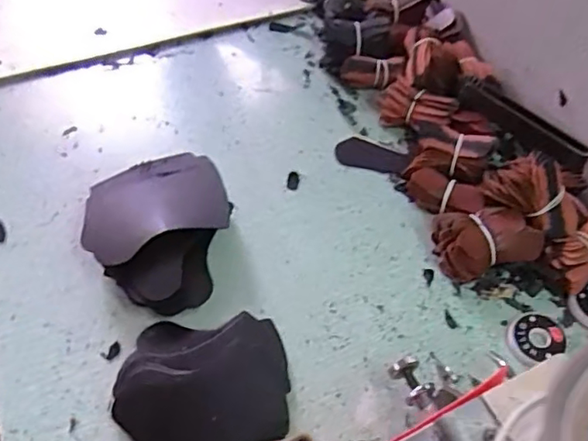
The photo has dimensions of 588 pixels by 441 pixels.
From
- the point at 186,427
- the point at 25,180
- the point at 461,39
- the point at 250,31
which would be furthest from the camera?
the point at 250,31

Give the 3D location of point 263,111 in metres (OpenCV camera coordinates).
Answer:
(-0.031, -0.114, 0.627)

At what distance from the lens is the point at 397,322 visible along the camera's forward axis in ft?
1.56

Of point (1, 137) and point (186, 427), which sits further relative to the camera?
point (1, 137)

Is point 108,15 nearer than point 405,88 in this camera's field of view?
No

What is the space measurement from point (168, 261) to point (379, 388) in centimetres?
19.8

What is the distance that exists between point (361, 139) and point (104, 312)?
0.30 m

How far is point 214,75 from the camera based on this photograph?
65.8 cm

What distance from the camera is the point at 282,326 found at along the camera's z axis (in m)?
0.47

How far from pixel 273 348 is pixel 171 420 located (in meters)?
0.09

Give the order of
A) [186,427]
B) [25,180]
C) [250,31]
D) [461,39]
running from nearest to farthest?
[186,427] < [25,180] < [461,39] < [250,31]

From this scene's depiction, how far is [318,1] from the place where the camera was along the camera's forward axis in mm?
706

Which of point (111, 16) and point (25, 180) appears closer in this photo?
point (25, 180)

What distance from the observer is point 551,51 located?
1.774 feet

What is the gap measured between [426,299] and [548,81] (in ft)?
0.79

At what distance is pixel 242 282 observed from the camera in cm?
49.9

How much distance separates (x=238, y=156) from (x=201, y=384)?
24.9 cm

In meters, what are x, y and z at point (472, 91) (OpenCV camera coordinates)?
(0.182, -0.130, 0.580)

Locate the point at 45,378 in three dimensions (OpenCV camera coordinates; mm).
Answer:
(-191, 123, 448)

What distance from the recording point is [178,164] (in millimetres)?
524

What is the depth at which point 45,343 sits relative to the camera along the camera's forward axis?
46.6 cm

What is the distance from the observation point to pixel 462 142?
0.54m

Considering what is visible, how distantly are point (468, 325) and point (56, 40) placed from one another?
53.2cm
